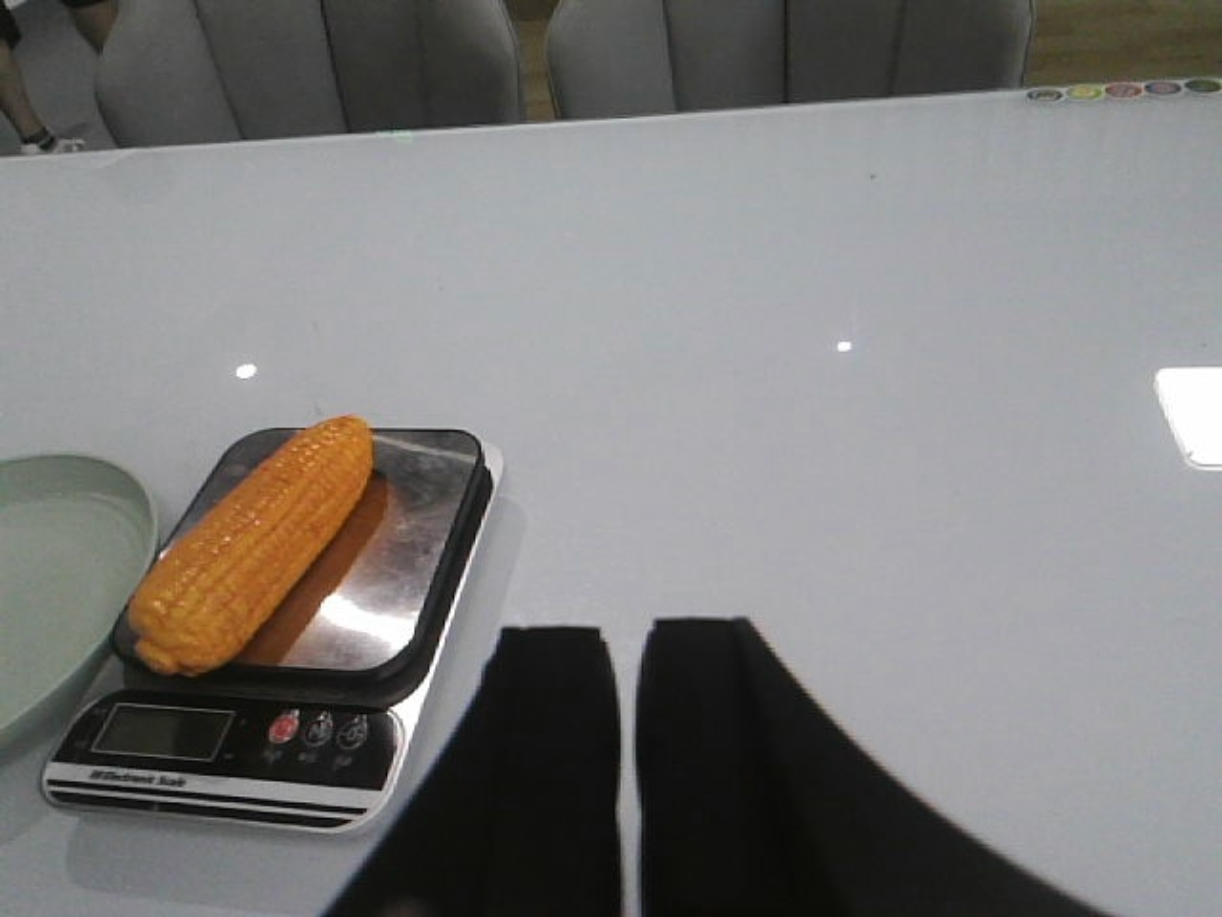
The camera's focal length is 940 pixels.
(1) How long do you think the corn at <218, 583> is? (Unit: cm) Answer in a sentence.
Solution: The overall length of the corn at <218, 583> works out to 13.3 cm.
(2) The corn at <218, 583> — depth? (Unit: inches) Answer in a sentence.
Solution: Relative to the camera, the corn at <218, 583> sits at a depth of 14.2 in.
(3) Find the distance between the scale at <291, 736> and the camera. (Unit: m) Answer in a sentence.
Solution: Looking through the camera, the scale at <291, 736> is about 0.365 m away.
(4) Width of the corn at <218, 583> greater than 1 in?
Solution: yes
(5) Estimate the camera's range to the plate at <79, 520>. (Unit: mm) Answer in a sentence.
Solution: The plate at <79, 520> appears at a camera distance of 502 mm.
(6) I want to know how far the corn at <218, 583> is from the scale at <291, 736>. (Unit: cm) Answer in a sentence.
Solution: In the real scene, the corn at <218, 583> and the scale at <291, 736> are separated by 6.5 cm, point to point.
